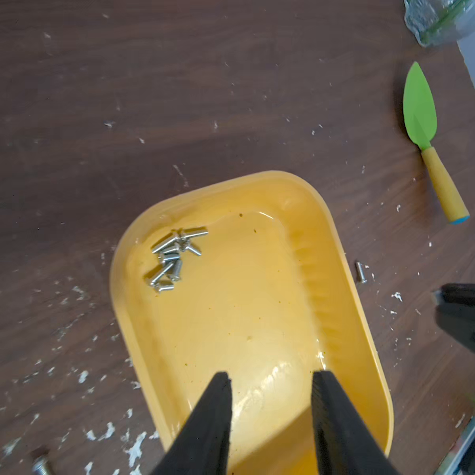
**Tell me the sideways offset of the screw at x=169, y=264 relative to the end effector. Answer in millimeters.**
83 mm left

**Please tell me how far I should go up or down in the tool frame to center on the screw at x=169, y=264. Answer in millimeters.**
34 mm down

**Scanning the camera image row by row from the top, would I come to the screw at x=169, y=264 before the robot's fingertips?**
yes

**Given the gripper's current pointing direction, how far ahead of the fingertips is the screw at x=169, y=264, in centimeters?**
13 cm

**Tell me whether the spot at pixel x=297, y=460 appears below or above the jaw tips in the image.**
below

